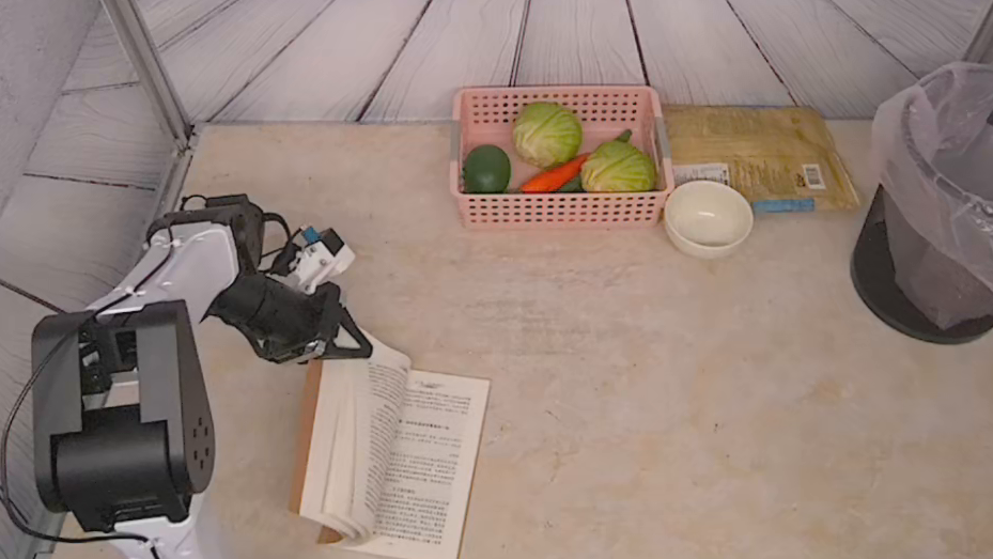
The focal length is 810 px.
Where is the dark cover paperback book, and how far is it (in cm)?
(385, 446), 83.3 cm
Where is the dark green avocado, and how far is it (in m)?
(485, 169), 1.126 m
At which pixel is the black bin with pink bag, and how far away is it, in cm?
(968, 218), 79.7 cm
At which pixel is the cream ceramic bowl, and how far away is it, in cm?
(704, 219), 108.2 cm
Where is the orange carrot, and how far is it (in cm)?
(549, 180), 114.1 cm
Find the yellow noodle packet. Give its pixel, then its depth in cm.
(787, 158), 116.3 cm
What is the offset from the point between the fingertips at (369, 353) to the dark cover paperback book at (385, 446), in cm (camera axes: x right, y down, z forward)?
2.9, 8.2, -6.7
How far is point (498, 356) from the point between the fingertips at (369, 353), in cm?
16.7
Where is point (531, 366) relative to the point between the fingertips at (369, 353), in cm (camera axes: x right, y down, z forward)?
18.2, 3.1, 7.5
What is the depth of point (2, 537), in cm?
86.0
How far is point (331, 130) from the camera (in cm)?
124.5
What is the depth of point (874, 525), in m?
0.851
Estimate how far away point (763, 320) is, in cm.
101.6
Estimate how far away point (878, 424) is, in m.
0.923
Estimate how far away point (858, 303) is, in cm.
103.2
